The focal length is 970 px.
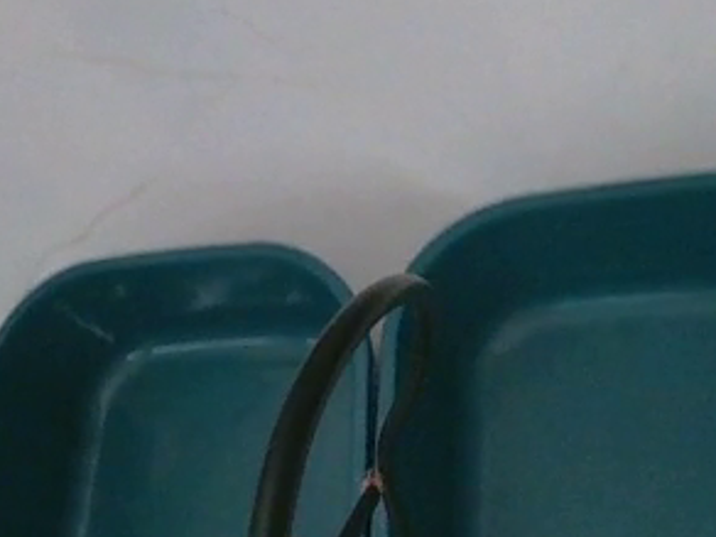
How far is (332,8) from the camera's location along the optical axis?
0.471 meters

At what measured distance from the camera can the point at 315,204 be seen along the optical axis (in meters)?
0.430

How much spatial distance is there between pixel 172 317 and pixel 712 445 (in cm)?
20.9

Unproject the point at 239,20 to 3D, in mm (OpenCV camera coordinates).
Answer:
(-61, -127, 490)

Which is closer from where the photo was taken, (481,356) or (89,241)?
(481,356)

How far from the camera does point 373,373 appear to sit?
0.324m

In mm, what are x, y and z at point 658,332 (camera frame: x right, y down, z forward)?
(105, 22, 356)

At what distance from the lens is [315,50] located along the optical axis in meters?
0.465

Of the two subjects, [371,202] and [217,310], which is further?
[371,202]

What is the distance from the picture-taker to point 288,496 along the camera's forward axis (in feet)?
0.264

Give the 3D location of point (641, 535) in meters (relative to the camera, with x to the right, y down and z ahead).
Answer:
(0.093, 0.089, 0.334)

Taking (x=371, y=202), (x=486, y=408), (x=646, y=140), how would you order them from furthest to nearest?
(x=371, y=202)
(x=646, y=140)
(x=486, y=408)

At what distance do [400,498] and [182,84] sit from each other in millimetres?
261

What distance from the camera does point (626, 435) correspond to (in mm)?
347

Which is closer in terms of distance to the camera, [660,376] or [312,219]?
[660,376]

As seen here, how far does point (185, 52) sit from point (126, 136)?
5.4 centimetres

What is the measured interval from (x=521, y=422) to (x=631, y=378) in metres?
0.041

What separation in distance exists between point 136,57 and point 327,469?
254 millimetres

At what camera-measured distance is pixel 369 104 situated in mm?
442

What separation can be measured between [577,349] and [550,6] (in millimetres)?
159

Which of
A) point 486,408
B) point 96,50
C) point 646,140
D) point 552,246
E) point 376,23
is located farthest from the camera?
point 96,50

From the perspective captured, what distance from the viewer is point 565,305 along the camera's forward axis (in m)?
0.365

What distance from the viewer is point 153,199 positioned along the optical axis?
0.462 meters
